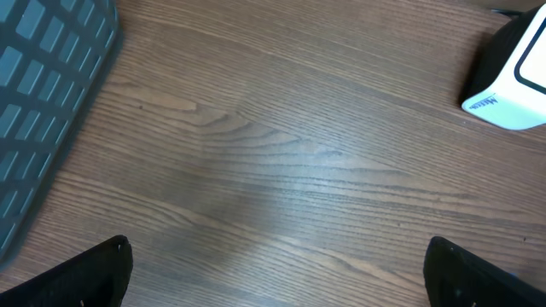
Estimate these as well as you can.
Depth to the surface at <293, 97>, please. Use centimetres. About 34.7 centimetres.
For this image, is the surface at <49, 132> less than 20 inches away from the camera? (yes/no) Yes
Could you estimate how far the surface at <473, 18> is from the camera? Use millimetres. Depth: 378 millimetres.
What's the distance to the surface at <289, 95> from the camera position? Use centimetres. Close to 34.7 centimetres.
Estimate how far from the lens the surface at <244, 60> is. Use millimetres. Roughly 346 millimetres.
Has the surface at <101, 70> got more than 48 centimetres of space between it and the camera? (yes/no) No
